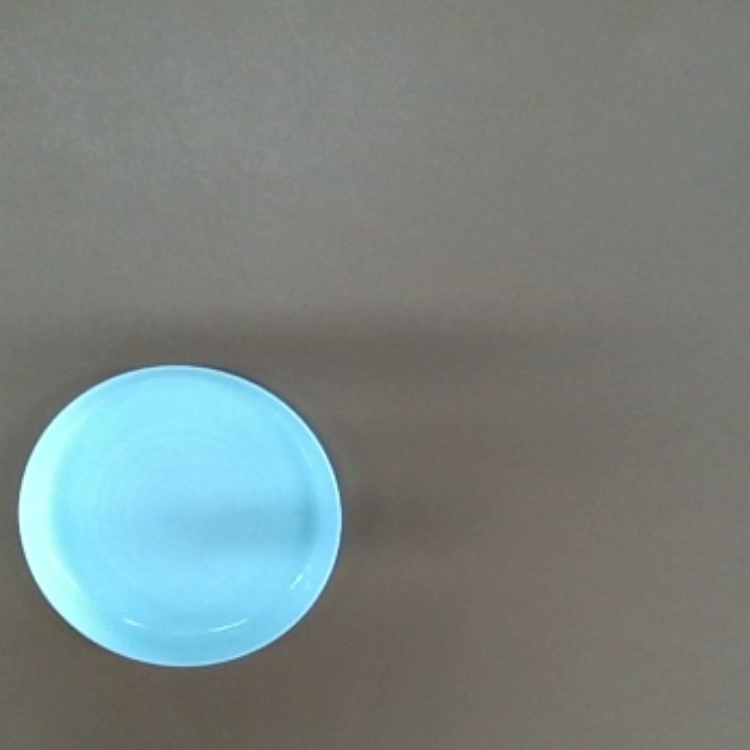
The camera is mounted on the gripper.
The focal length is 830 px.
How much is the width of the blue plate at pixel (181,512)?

About 18.6 cm

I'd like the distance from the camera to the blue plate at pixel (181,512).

About 49.3 cm

